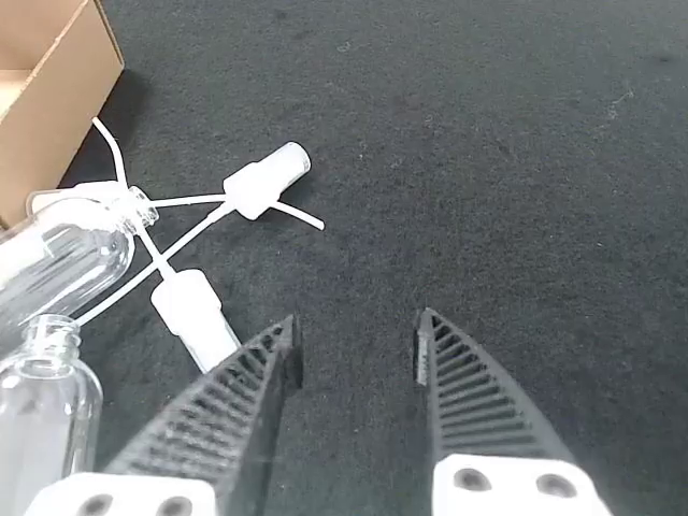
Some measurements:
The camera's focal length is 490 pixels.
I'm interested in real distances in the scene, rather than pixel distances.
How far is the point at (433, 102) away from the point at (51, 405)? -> 235 mm
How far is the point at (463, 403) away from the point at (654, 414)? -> 127 mm
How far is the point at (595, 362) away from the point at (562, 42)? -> 210 mm
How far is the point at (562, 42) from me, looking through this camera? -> 303 mm
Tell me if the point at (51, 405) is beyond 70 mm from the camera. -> yep
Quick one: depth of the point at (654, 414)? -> 180 mm
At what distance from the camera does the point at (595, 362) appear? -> 192 mm
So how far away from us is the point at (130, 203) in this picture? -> 218 mm
